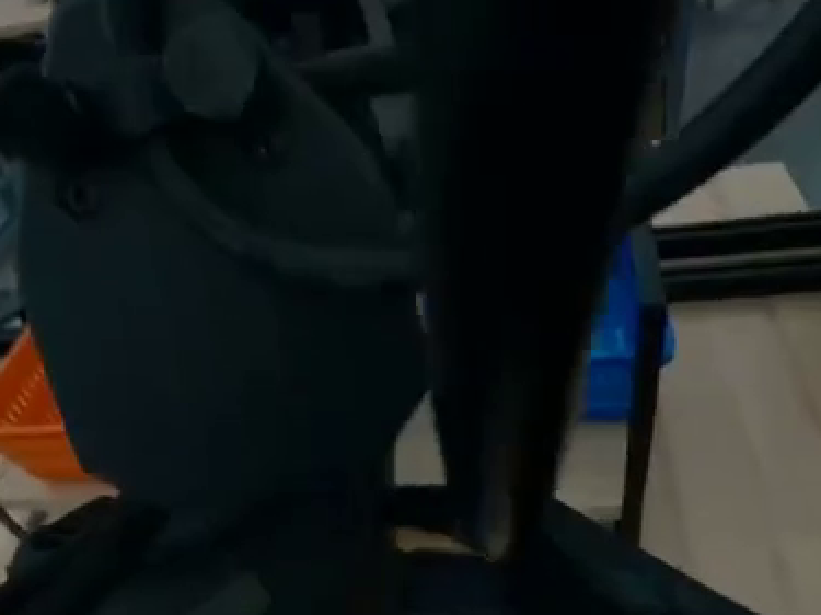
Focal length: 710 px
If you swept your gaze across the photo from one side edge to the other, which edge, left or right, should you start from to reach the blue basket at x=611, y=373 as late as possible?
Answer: left
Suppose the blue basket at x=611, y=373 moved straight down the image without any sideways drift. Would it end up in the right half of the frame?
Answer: yes
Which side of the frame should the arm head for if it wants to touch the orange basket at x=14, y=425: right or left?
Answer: left
